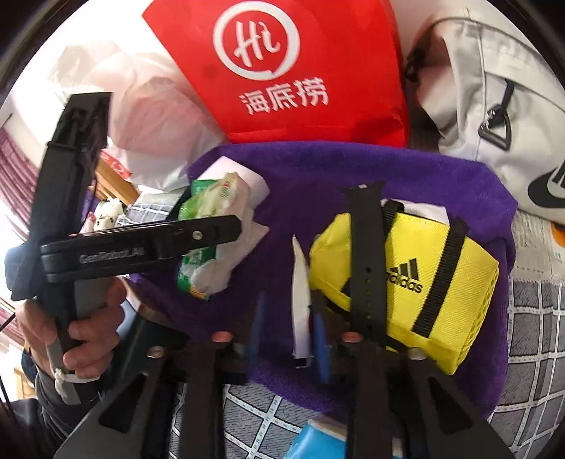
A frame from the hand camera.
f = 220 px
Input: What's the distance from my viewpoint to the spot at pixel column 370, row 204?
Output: around 12.8 cm
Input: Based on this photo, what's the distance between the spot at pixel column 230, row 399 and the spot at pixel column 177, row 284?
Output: around 13.2 cm
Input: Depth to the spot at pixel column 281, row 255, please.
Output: around 18.8 cm
